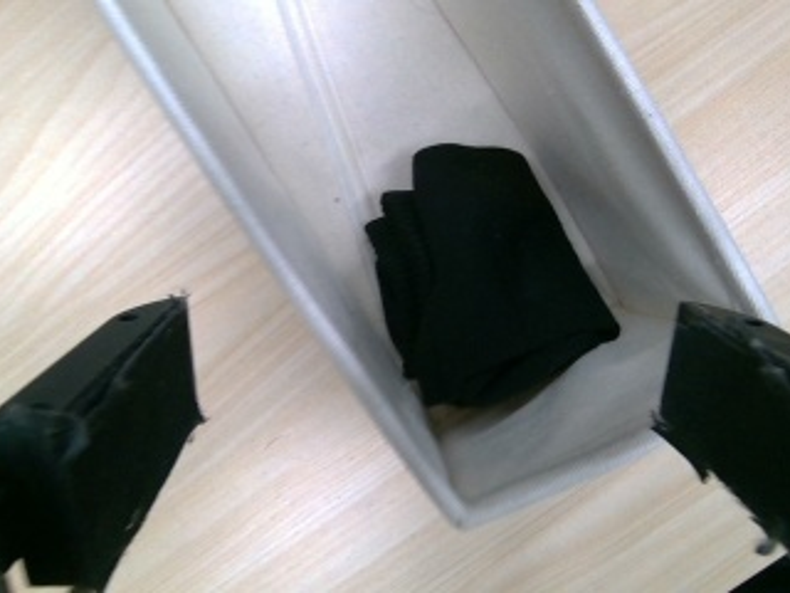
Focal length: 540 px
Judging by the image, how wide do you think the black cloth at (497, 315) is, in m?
Just about 0.08 metres.
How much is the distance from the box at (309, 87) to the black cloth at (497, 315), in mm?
Approximately 127 millimetres.
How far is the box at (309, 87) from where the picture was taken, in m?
It's about 0.23 metres away.
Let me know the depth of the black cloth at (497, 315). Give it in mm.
Approximately 187 millimetres.
